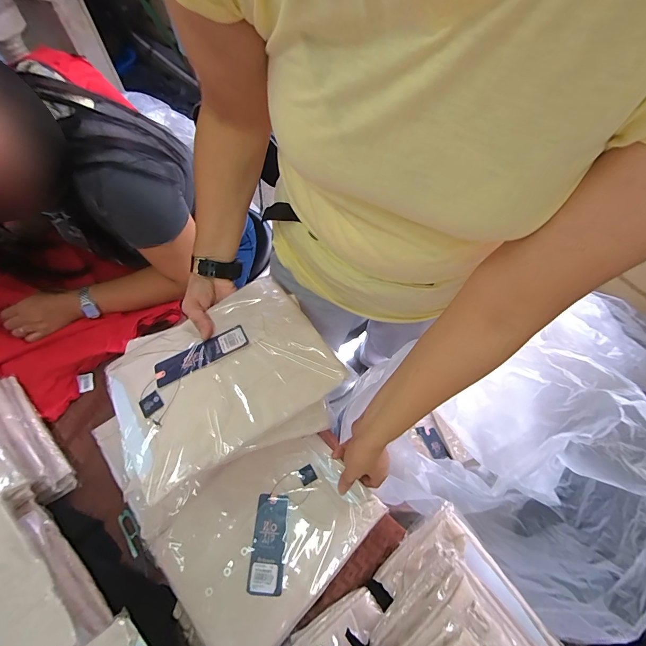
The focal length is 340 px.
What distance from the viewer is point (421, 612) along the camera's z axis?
1.154 feet

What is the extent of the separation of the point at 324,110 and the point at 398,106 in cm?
4.9

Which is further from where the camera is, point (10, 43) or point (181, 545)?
point (10, 43)

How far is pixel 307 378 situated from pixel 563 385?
0.507 meters

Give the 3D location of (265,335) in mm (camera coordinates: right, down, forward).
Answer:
(-75, 16, 444)

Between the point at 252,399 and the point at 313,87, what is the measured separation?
1.036ft

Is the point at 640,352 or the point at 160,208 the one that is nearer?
the point at 160,208

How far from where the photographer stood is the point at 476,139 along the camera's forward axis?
0.686 ft

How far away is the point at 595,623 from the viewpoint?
20.46 inches

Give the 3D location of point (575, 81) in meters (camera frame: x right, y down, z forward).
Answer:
(0.127, -0.121, 0.171)

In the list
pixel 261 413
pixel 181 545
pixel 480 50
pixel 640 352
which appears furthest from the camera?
pixel 640 352

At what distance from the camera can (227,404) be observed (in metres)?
0.397

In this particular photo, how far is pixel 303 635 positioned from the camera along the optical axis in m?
0.449

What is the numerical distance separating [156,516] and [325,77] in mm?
608

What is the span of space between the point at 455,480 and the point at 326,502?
0.403 meters

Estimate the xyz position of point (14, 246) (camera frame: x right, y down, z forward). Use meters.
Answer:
(-0.596, -0.148, 0.658)

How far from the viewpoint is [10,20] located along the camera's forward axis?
1.083m

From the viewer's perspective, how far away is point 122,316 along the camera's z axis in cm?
67.0

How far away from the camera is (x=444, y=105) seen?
8.00 inches

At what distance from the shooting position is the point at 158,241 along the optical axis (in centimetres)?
59.3

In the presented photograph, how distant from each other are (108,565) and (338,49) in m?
0.681

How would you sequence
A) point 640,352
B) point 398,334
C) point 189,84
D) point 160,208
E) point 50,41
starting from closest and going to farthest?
point 160,208
point 398,334
point 640,352
point 50,41
point 189,84
